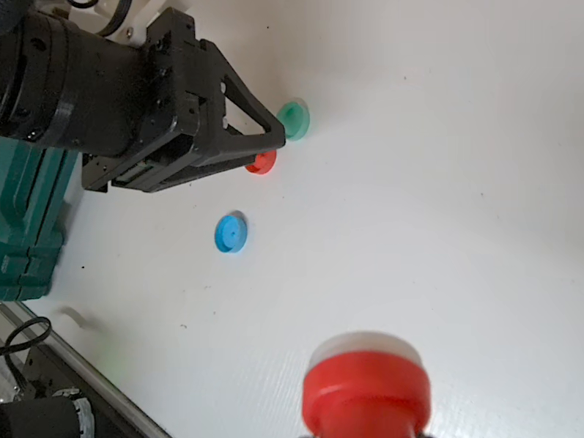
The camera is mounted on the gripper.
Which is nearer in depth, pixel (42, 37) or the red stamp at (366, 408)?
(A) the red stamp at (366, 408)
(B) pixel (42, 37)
A

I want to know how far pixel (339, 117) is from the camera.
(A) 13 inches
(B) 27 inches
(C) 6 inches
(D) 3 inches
A

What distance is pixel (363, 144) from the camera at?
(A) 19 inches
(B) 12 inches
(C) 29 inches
B

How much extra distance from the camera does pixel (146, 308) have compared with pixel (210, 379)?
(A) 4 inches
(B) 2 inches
B

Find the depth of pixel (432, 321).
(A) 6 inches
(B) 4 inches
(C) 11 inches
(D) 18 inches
C

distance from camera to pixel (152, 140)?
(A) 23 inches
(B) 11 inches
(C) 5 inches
B

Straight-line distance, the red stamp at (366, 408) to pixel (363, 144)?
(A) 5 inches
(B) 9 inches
B

